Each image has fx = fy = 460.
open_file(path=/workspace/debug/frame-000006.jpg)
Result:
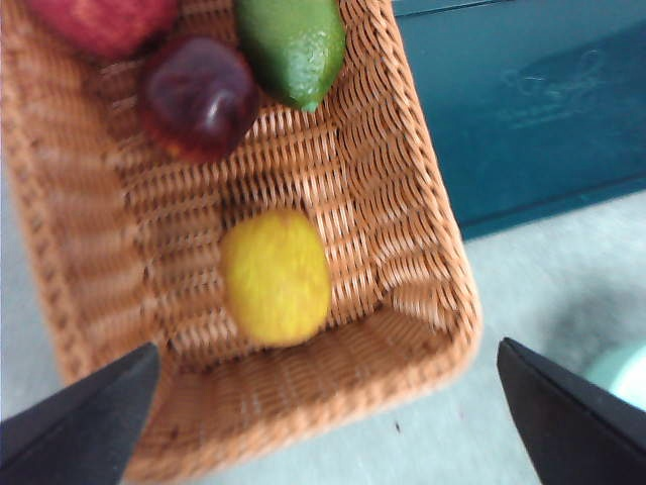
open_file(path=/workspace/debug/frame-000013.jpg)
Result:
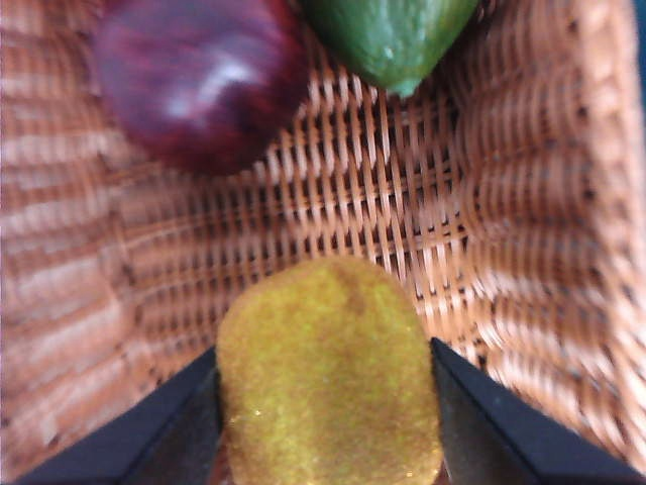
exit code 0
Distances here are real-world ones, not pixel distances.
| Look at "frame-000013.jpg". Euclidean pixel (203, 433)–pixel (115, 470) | 3 cm |
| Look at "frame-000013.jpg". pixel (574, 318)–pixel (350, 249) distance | 8 cm |
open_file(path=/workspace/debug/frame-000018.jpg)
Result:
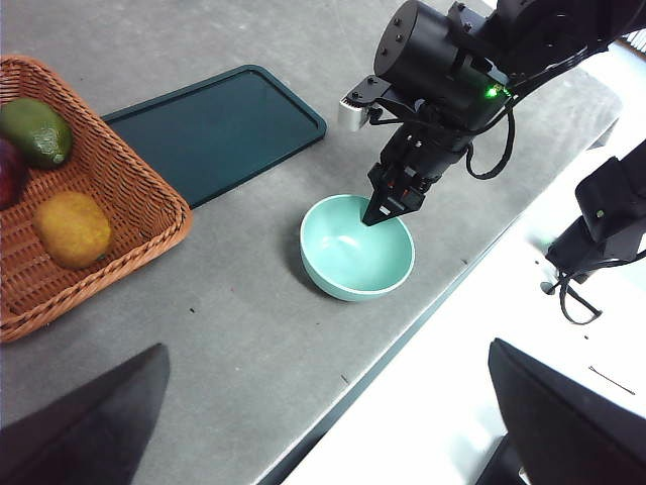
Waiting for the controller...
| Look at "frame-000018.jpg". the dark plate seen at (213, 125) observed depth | 58 cm |
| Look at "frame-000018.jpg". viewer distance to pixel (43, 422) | 8 cm |
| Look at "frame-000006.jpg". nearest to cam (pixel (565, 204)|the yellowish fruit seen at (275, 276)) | the yellowish fruit seen at (275, 276) |
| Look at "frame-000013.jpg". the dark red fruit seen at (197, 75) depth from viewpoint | 12 cm |
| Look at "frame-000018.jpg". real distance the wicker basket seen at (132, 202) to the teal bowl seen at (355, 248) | 23 cm |
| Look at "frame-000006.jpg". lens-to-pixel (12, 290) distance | 25 cm |
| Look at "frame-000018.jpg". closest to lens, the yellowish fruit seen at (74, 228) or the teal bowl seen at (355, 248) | the yellowish fruit |
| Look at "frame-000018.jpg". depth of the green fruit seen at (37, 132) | 44 cm |
